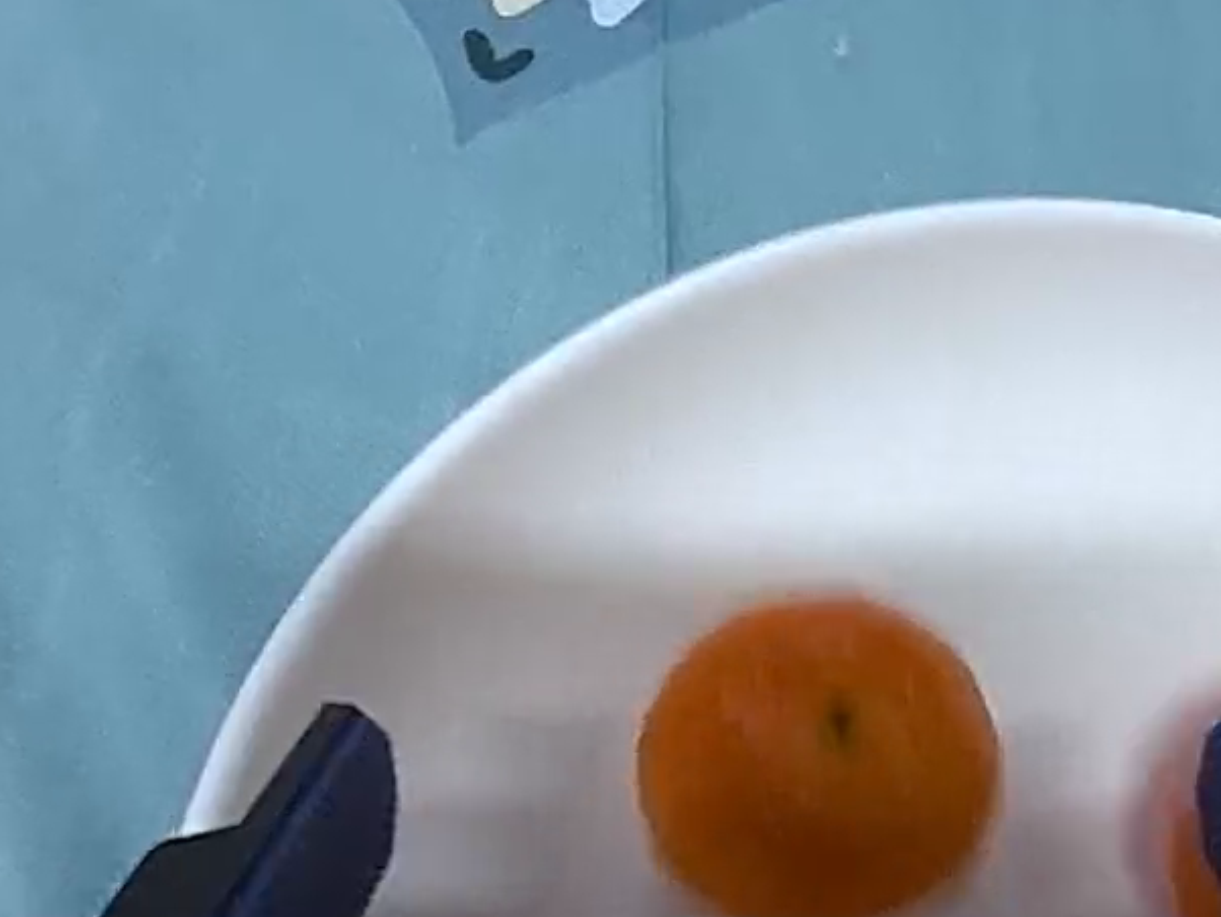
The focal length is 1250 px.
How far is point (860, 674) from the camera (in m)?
0.14
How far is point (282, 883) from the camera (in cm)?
8.7
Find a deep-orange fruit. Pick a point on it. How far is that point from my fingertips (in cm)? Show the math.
Where the fingertips would meet: pixel (787, 709), depth ≈ 13.1 cm
Deep-orange fruit: pixel (818, 759), depth ≈ 13.7 cm
Forward = object depth - fingertip depth = 13.7 - 13.1 = 0.6 cm
Right of the fingertips ≈ 0.3 cm
Down from the fingertips ≈ 0.8 cm
Total distance = sqrt(forward^2 + right^2 + down^2) = sqrt(0.6^2 + 0.3^2 + 0.8^2) = 1.0 cm
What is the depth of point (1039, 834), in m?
0.17
